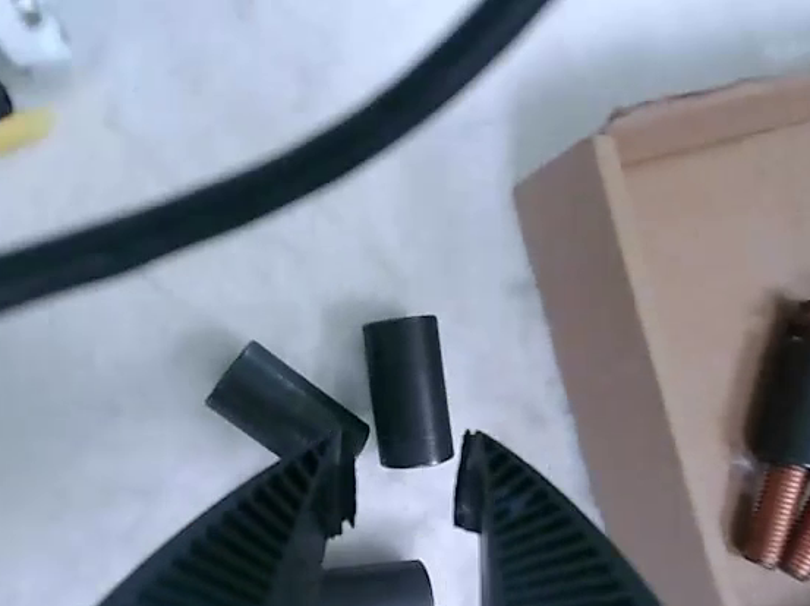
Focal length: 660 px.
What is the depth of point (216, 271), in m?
0.151
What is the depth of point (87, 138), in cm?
14.4
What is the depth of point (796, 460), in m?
0.175
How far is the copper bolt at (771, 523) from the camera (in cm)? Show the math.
Real span ≈ 2.7 cm
Endpoints: (759, 564), (789, 467)
Apparent span = √((789 − 759)² + (564 − 467)²) = 102 px
Distance from the camera = focal length × real span / apparent span = 660 × 2.7 / 102 = 17.5 cm
